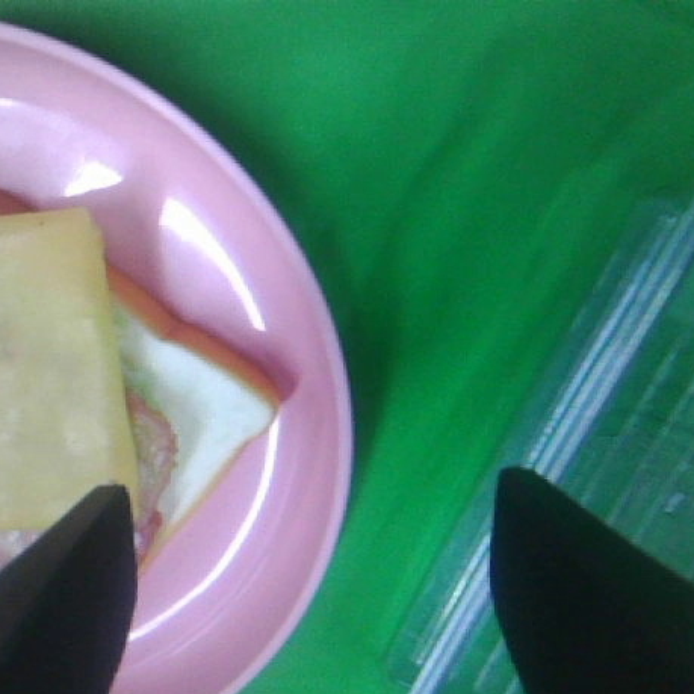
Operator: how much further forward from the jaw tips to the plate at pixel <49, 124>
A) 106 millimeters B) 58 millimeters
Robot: A
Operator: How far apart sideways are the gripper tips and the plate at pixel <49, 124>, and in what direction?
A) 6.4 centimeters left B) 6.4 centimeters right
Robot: A
